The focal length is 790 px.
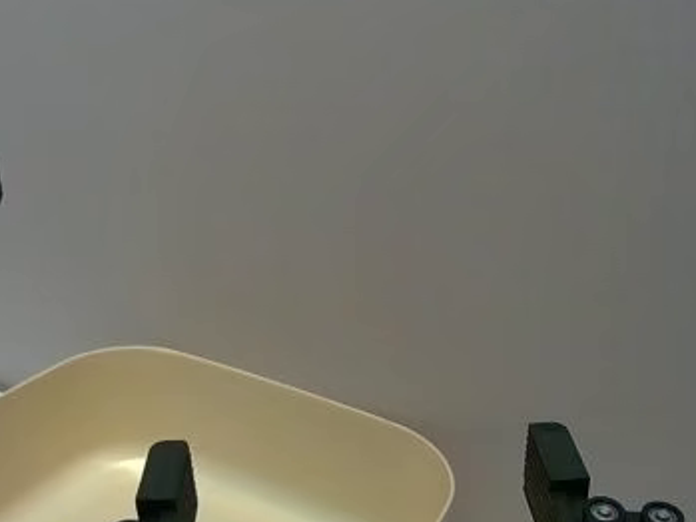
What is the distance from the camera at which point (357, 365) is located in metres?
0.43

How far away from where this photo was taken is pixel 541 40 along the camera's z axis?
0.34 m

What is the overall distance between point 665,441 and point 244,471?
23.7 cm

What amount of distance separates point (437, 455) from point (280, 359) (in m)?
0.11

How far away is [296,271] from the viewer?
0.43m

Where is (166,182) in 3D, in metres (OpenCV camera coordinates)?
(-0.102, -0.044, 0.444)

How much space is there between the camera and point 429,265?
0.39 metres

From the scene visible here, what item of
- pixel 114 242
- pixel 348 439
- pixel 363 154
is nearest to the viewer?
pixel 363 154

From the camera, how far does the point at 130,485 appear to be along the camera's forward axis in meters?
0.47

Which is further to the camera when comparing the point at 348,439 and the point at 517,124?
the point at 348,439

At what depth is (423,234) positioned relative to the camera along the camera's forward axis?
38.8cm

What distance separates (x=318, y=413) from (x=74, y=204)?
0.645 feet

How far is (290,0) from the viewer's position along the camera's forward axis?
0.38 metres

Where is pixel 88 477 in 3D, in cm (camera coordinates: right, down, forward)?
(-15.8, 13.2, 47.2)

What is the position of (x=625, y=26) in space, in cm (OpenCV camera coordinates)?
(11.3, -9.5, 32.1)

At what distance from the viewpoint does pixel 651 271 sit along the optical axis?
13.68 inches

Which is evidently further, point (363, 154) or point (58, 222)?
point (58, 222)

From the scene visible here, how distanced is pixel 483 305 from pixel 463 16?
0.447ft

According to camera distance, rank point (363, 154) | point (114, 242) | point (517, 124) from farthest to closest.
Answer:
point (114, 242), point (363, 154), point (517, 124)

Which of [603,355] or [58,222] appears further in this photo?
[58,222]

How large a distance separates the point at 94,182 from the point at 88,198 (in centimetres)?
1.2

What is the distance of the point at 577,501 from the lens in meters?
0.16

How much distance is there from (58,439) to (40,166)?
6.52 inches
